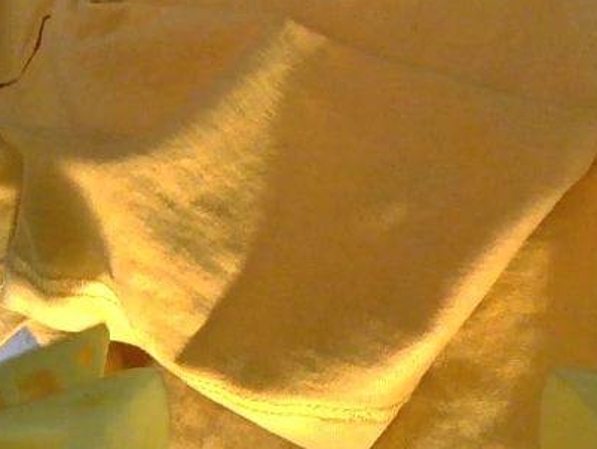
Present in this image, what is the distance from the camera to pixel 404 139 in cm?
17.2

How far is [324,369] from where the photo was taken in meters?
0.145

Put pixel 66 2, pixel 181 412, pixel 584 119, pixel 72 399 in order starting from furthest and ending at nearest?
pixel 66 2
pixel 181 412
pixel 584 119
pixel 72 399

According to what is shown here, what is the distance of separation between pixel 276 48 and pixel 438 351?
0.364ft

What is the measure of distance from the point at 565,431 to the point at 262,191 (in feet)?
0.365

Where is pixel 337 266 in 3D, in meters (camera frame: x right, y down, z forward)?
(0.011, 0.011, 0.160)

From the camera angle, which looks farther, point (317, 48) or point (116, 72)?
point (116, 72)

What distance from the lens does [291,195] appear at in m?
0.175

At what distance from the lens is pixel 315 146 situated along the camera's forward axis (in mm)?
181

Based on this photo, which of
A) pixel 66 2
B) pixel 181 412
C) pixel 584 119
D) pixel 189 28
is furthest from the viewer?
pixel 66 2

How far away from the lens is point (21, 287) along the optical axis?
0.171 meters

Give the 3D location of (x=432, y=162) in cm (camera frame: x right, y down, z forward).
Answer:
(3.9, -1.8, 16.5)

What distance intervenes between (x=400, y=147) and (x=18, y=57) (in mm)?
195

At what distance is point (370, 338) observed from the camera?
0.144 metres

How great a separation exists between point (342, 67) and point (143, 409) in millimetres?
133

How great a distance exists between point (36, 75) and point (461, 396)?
22.1 cm

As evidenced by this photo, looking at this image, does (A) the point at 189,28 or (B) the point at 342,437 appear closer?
(B) the point at 342,437

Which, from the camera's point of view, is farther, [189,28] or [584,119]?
[189,28]

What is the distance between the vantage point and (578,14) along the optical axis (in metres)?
0.162

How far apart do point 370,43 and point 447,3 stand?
0.029 metres

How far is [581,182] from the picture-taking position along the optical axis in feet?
0.487

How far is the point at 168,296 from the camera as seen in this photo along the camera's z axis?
156mm

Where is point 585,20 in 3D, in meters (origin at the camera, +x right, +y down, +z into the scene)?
(0.084, -0.060, 0.160)
